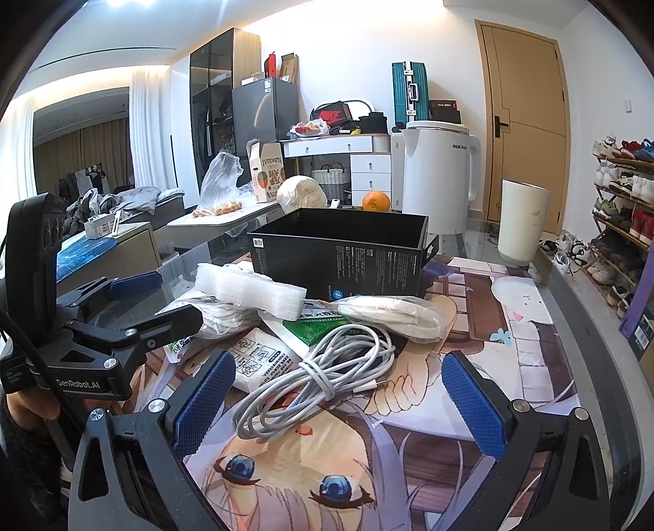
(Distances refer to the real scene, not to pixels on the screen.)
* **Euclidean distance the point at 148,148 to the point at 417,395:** 394 cm
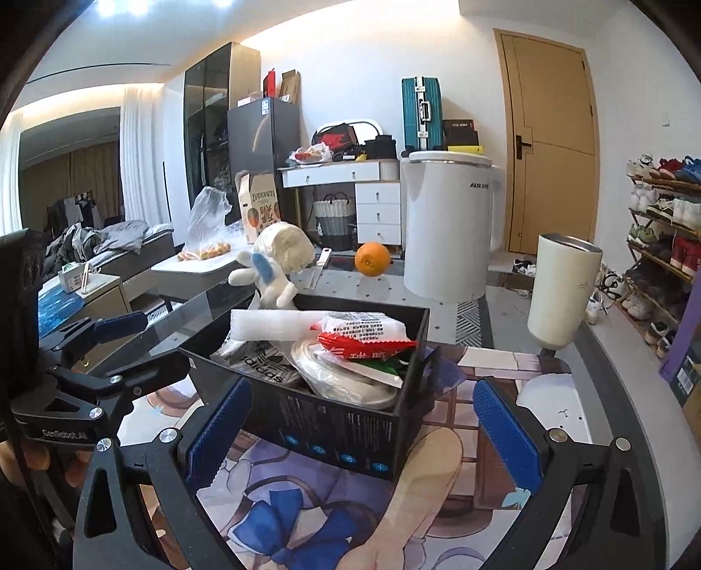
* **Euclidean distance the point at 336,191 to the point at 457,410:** 236 cm
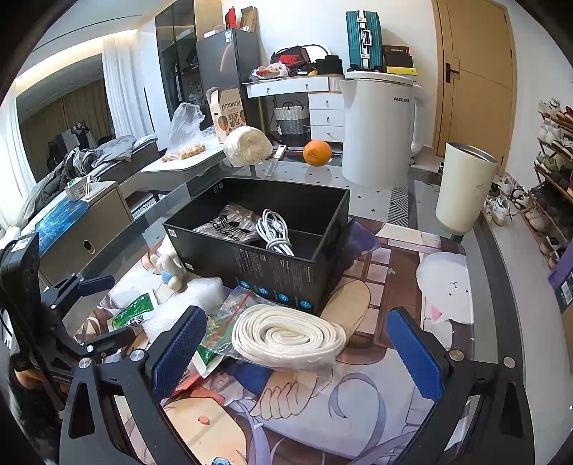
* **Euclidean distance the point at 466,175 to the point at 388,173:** 18 cm
